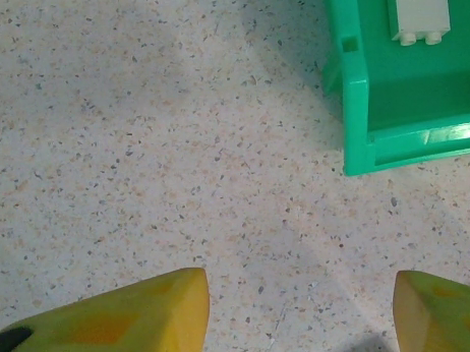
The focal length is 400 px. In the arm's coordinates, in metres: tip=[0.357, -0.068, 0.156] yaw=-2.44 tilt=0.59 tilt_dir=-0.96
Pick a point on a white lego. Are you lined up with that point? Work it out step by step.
White lego: pixel (418, 1)
Spot straight below the gripper: (287, 231)
Offset right in the image ≈ 0.075 m
Offset up in the image ≈ 0.134 m
Image right, in the arm's axes = (cos(yaw), sin(yaw)) = (cos(-2.44), sin(-2.44)) = (-0.764, -0.645)
Image up, in the arm's axes = (-sin(yaw), cos(yaw)) = (0.645, -0.764)
Move = offset right × image right + offset up × image up = 0.075 × (-0.764, -0.645) + 0.134 × (0.645, -0.764) = (0.029, -0.151) m
Goal = tip + move = (0.357, -0.068) + (0.029, -0.151) = (0.386, -0.219) m
Distance to move = √(0.029² + (-0.151)²) = 0.154 m
Lined up (within 0.02 m)? 0.154 ≥ 0.02, so no
